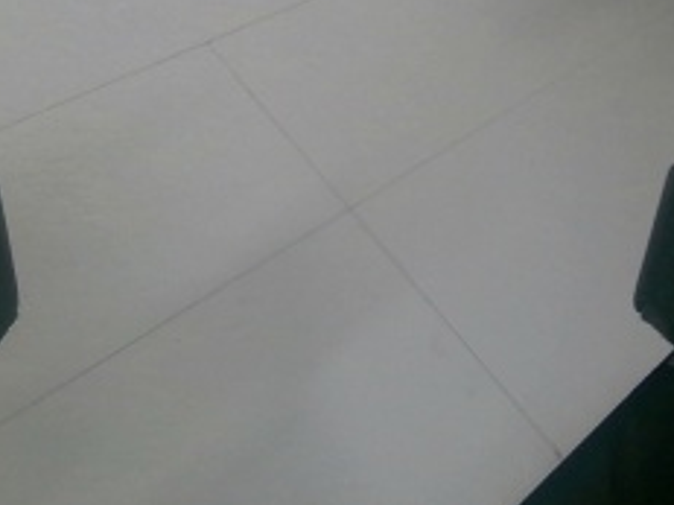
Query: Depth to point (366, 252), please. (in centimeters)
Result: It's 22cm away.
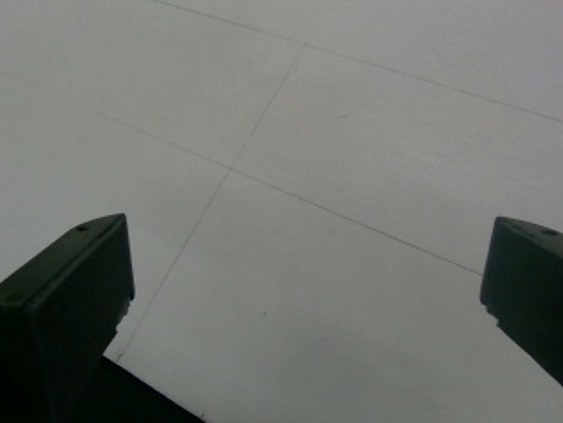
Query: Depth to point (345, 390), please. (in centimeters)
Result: It's 16cm away.
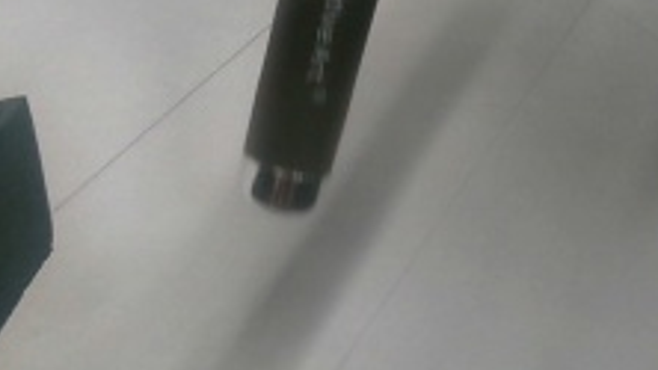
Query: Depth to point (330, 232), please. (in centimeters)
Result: It's 20cm away.
